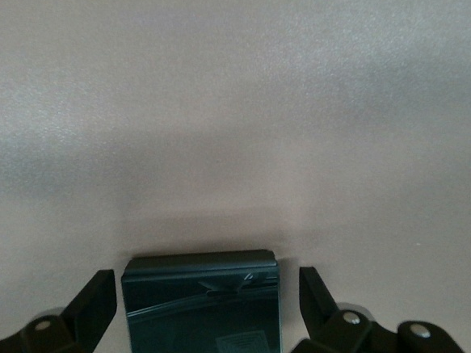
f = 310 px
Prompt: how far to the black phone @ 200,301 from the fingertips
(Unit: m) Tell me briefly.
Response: Roughly 0.025 m.

